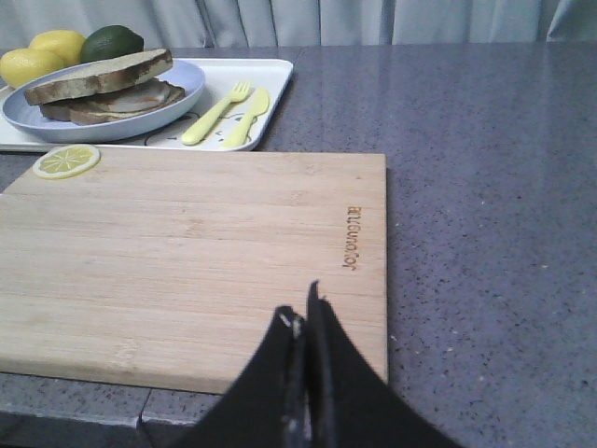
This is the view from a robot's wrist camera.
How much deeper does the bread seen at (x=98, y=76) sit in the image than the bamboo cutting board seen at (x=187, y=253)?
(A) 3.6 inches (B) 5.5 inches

B

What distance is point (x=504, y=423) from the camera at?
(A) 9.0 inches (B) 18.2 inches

A

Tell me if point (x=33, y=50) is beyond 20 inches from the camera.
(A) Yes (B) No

A

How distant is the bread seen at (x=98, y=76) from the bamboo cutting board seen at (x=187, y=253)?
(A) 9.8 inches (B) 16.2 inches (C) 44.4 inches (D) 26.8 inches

A

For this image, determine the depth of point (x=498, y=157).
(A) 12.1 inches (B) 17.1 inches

B

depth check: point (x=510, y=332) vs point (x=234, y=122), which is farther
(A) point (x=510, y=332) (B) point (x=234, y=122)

B

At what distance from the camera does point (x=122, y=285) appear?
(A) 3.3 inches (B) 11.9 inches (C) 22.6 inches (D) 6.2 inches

B

